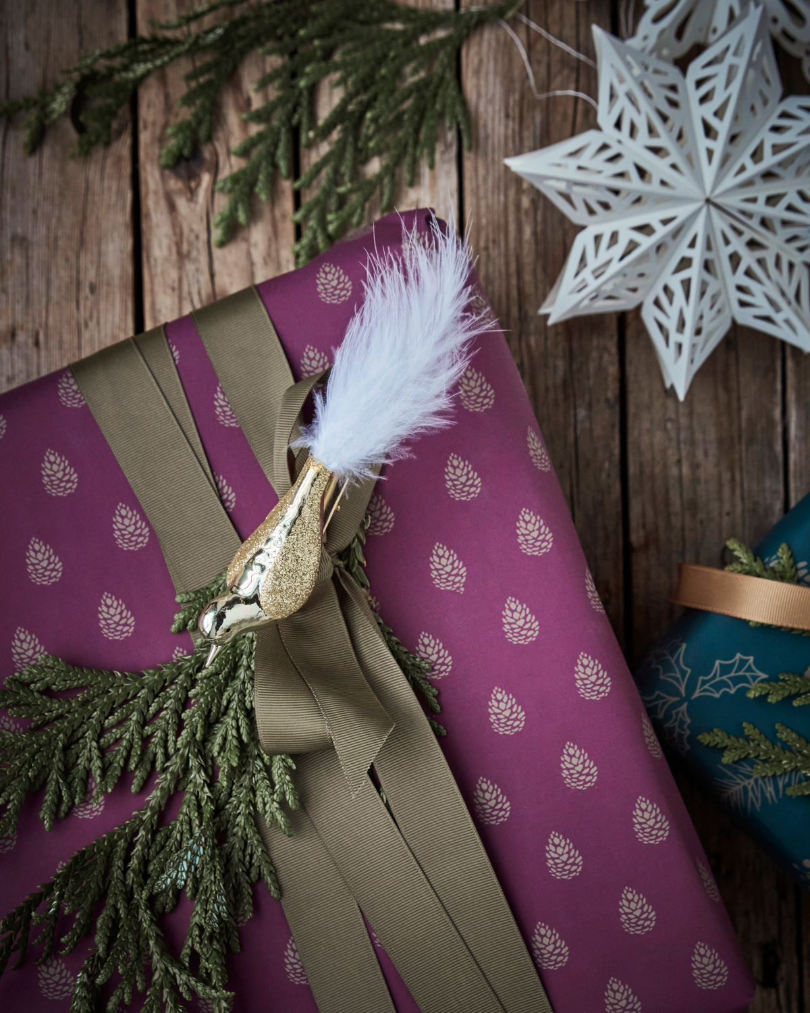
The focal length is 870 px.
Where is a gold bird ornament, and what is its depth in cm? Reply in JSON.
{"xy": [358, 423], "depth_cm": 27.4}
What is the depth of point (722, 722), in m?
0.348
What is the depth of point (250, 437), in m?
0.324
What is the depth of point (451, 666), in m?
0.320
